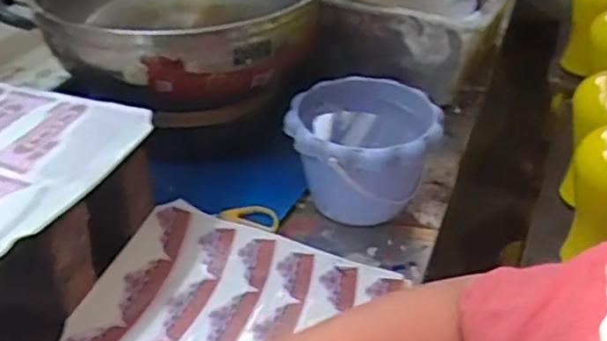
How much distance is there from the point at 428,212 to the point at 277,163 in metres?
0.204

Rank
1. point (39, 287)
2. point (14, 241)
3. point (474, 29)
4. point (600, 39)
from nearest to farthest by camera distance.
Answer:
point (14, 241)
point (39, 287)
point (474, 29)
point (600, 39)

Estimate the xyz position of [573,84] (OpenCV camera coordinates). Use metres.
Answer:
(0.537, -0.171, 1.333)

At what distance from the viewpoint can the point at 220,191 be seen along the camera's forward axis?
0.834m

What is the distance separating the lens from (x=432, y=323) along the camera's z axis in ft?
1.306

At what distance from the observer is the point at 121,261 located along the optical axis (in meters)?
0.640

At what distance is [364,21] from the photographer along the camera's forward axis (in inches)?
37.59

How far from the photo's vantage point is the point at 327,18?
3.054 ft

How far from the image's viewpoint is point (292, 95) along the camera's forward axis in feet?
2.525

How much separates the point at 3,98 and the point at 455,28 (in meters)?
0.553

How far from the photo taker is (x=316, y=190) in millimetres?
740

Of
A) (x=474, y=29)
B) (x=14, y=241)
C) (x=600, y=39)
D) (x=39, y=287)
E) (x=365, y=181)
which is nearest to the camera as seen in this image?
(x=14, y=241)

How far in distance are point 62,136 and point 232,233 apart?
0.200 meters

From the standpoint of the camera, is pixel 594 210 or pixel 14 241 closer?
pixel 14 241

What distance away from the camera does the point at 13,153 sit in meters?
0.588

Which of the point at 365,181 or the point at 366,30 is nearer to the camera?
the point at 365,181

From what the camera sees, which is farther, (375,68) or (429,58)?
(375,68)

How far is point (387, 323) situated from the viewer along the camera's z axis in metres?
0.395

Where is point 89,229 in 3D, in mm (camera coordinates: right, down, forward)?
(-188, 52, 585)

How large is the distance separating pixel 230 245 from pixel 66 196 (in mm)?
200

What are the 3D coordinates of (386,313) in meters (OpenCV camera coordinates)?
(0.050, 0.086, 0.403)

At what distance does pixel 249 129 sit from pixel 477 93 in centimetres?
39.3

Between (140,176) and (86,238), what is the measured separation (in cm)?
9.7
